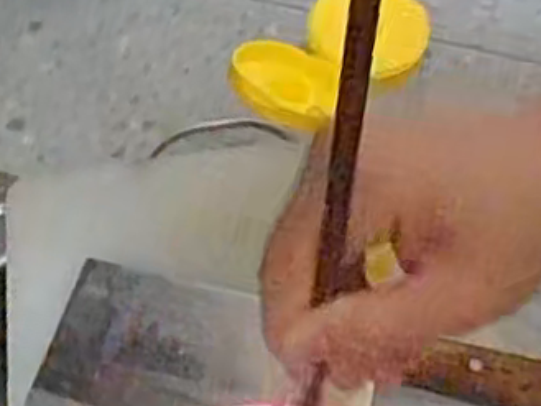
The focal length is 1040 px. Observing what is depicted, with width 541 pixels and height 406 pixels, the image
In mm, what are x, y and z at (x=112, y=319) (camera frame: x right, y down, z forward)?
(-93, 69, 608)

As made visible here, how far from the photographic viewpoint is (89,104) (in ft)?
2.26

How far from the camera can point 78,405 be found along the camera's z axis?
1.910 feet

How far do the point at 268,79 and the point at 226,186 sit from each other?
0.22m

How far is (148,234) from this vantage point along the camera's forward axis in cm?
62.6

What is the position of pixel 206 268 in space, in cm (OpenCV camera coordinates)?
(-3.8, 3.9, 61.9)

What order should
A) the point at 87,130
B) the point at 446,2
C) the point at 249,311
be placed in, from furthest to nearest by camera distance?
the point at 446,2
the point at 87,130
the point at 249,311

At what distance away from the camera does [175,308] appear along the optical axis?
0.61 metres

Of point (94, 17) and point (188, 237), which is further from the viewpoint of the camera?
point (94, 17)

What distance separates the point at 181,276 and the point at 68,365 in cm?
8.4

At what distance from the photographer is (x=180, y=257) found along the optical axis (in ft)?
2.04

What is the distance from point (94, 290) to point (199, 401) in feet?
0.31

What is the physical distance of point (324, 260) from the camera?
295mm

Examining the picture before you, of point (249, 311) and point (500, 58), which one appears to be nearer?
point (249, 311)

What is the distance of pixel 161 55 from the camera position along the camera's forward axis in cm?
70.8

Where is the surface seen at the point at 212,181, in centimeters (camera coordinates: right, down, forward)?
(-3.6, -1.3, 64.2)

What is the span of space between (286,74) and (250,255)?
199mm

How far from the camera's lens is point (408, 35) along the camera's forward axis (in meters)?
0.45

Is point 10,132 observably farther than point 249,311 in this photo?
Yes

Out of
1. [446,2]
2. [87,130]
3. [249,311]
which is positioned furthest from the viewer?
[446,2]

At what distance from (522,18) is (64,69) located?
1.066 feet

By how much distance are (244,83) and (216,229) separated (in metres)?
0.22

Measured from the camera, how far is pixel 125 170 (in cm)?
64.3
